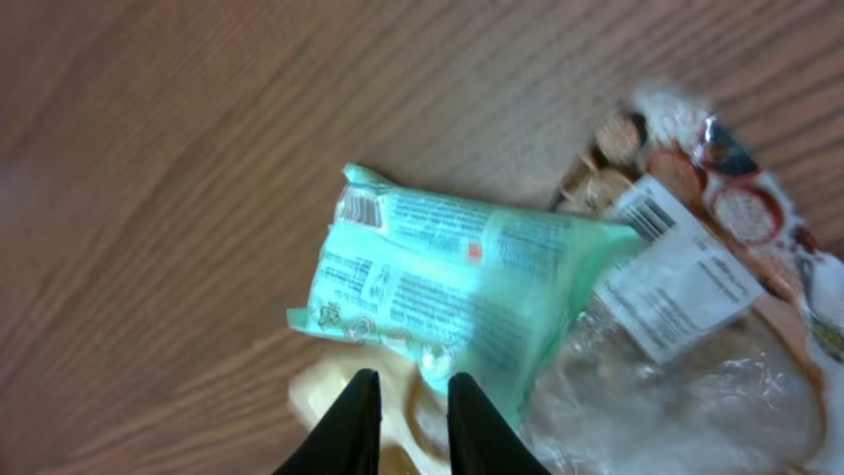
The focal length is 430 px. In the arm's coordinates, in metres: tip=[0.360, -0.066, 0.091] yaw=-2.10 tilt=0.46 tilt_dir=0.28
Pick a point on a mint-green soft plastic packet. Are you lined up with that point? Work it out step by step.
Mint-green soft plastic packet: at (449, 285)
Spot straight below the gripper: (482, 308)
Offset right in the image ≈ -0.013 m
Offset up in the image ≈ 0.007 m
Image right, in the arm's axes = (cos(yaw), sin(yaw)) = (cos(-2.10), sin(-2.10)) = (-0.505, -0.863)
Image up, in the arm's axes = (-sin(yaw), cos(yaw)) = (0.863, -0.505)
Move = offset right * image right + offset up * image up = -0.013 * (-0.505, -0.863) + 0.007 * (0.863, -0.505) = (0.013, 0.008) m
Target = tip + move = (0.360, -0.066) + (0.013, 0.008) = (0.373, -0.058) m
Distance to move = sqrt(0.013^2 + 0.008^2) = 0.015 m
Lined up (within 0.02 m)? 0.015 < 0.02, so yes
